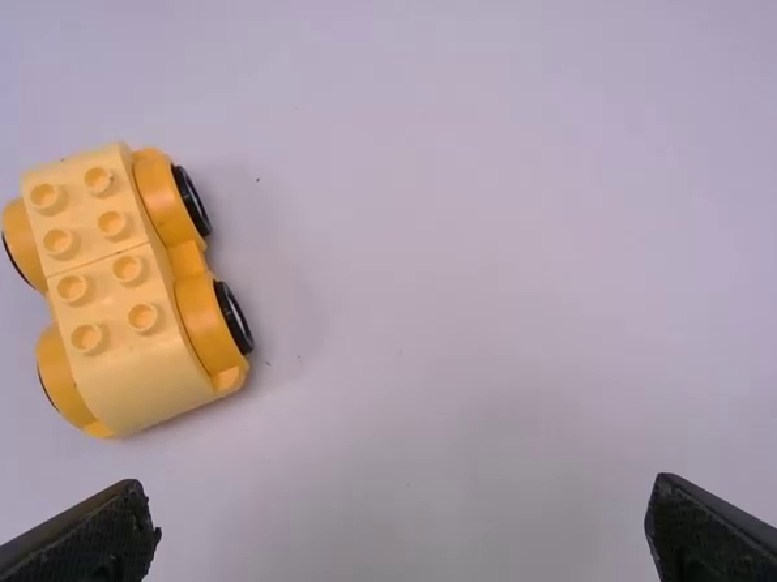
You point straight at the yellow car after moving 7.9cm left and 1.4cm up.
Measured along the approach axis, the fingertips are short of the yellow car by 6.6cm.
